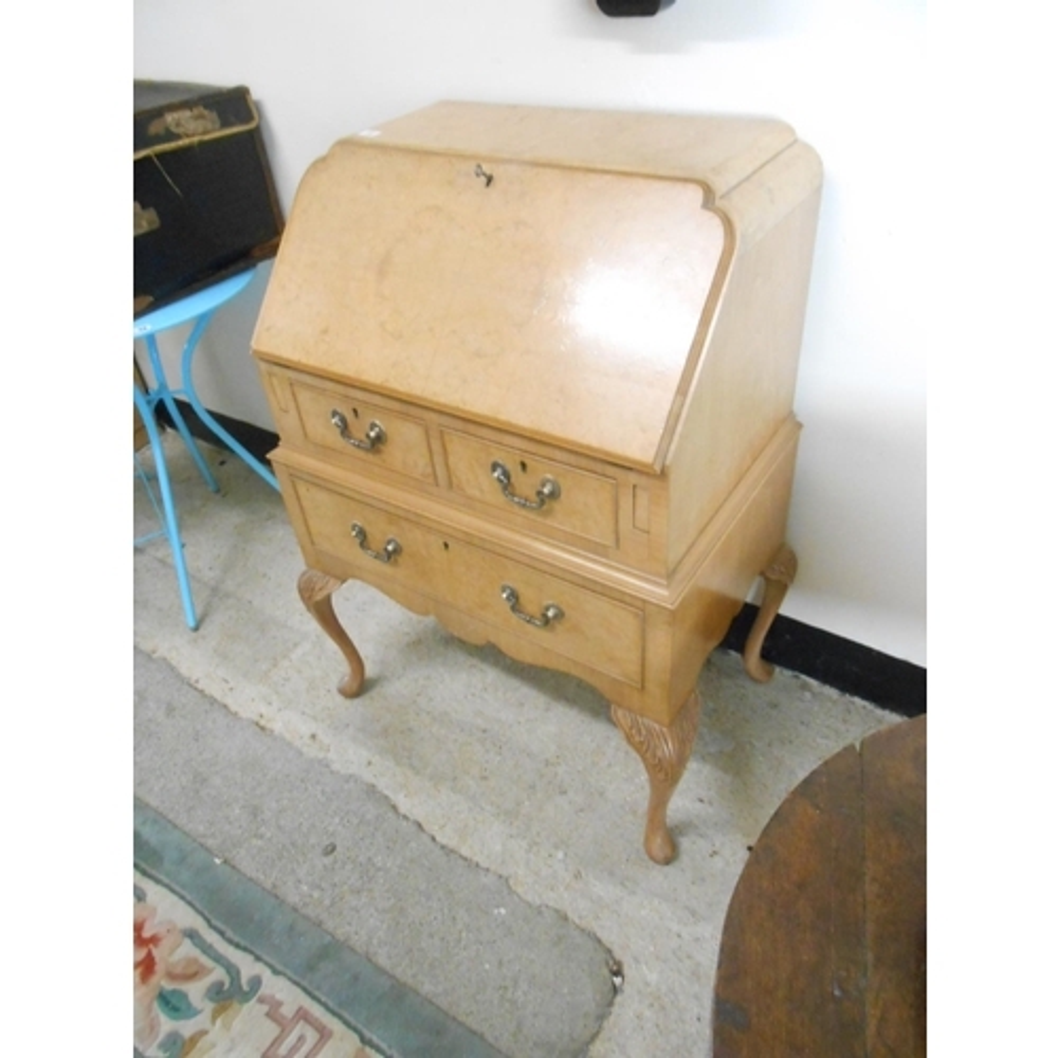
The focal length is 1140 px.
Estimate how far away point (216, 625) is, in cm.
245.7
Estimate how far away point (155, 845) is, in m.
1.994
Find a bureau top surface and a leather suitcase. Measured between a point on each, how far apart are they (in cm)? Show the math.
Bureau top surface: pixel (517, 265), depth ≈ 151.0 cm
Leather suitcase: pixel (197, 189), depth ≈ 211.9 cm
Offset in the image plane ≈ 66.1 cm
Depth offset = 211.9 - 151.0 = 60.9 cm
Straight-line distance = √(offset in the image plane² + depth offset²) = √(66.1² + 60.9²) = 89.9 cm
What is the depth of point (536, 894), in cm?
186.4
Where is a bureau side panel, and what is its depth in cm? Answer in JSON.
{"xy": [748, 348], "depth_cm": 153.8}
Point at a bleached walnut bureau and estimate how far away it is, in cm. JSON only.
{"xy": [546, 388], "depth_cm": 146.6}
